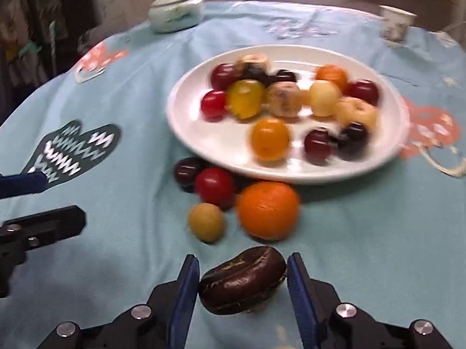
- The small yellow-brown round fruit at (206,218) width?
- 2.6 centimetres.
